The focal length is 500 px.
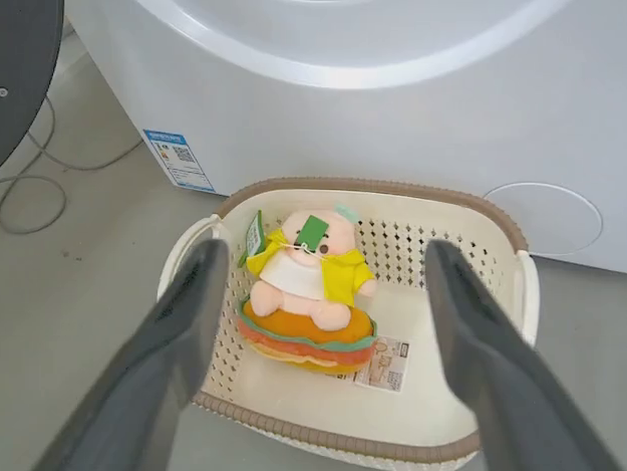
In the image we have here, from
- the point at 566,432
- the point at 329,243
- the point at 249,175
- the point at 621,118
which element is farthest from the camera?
the point at 249,175

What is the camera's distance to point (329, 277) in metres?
0.463

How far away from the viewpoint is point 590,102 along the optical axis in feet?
1.190

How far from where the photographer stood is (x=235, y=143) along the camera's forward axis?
0.580 m

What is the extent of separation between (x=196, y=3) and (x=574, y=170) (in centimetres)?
37.3

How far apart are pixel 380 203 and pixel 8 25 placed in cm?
35.9

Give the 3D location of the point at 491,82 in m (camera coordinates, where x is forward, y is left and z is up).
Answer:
(0.382, -0.139, 0.120)

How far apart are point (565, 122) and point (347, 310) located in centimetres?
24.4

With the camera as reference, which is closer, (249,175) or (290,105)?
(290,105)

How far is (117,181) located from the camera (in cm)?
82.8

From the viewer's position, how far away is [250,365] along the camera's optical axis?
1.764 feet

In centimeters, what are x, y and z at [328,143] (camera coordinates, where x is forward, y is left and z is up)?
(51.2, -1.6, 9.7)

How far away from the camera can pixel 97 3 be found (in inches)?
19.20

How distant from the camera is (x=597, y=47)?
0.329 meters

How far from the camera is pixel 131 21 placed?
487 mm

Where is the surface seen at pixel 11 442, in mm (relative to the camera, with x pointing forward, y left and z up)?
(562, 346, -237)

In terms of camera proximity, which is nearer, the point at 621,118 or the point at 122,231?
the point at 621,118

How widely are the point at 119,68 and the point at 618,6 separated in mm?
486

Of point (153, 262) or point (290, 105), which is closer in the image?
point (290, 105)

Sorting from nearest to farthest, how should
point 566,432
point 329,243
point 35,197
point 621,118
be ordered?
point 566,432 < point 621,118 < point 329,243 < point 35,197

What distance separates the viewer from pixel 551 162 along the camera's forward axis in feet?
1.373

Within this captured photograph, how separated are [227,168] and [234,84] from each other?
0.150 metres

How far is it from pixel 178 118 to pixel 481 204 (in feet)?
1.193
